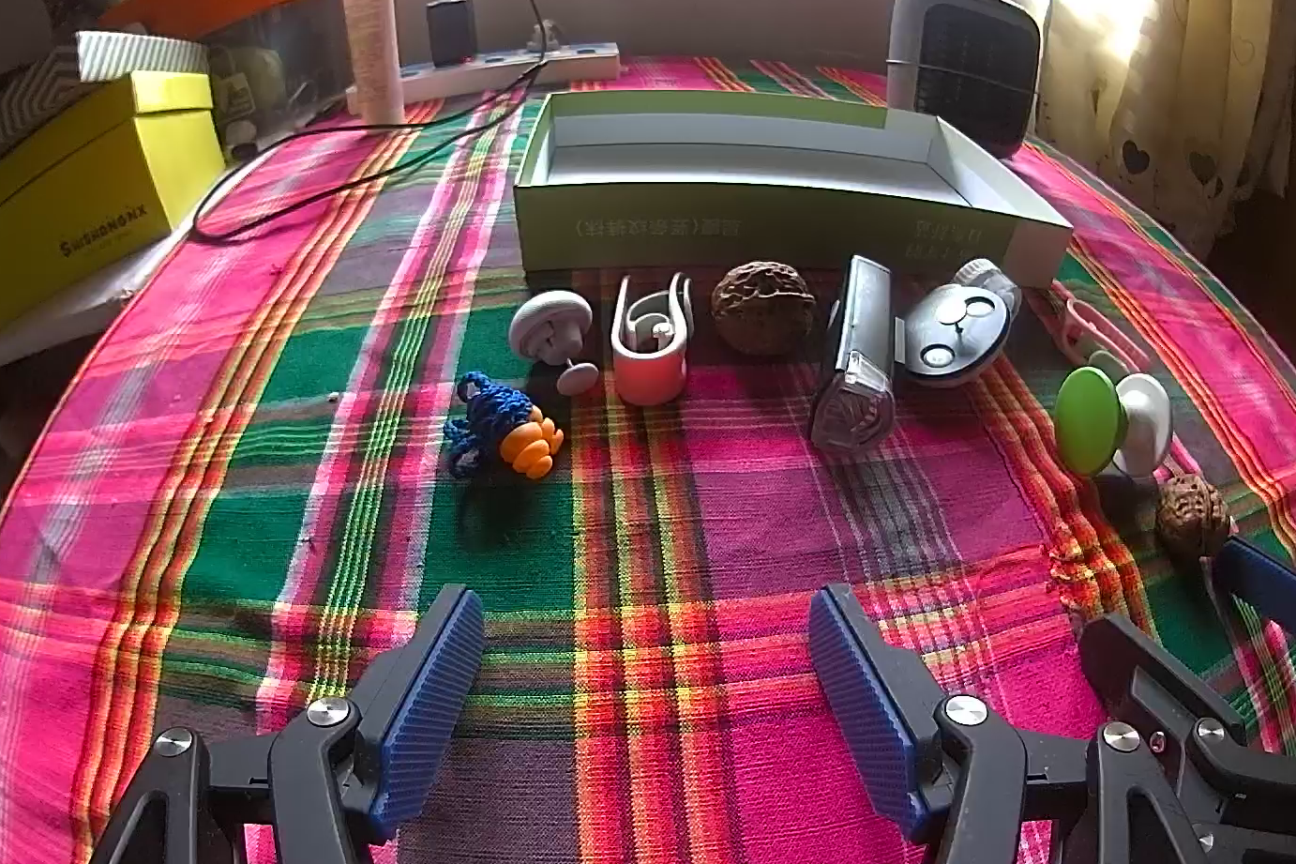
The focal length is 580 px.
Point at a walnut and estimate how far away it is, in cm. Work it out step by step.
Position in the image: (761, 307)
Endpoints: (711, 309), (816, 309)
Size in the image = 816 - 711 = 105 px
Real size ~ 3.2 cm
Depth = focal length * real size / size in the image = 580 * 3.2 / 105 = 17.7 cm
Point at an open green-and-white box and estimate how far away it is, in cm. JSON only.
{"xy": [778, 204], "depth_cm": 19.1}
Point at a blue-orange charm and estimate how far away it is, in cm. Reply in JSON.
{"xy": [506, 438], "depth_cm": 13.7}
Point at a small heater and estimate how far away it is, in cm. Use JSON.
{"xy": [966, 58], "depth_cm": 28.7}
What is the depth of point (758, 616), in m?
0.12
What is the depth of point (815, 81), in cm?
47.4
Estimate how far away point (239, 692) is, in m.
0.10
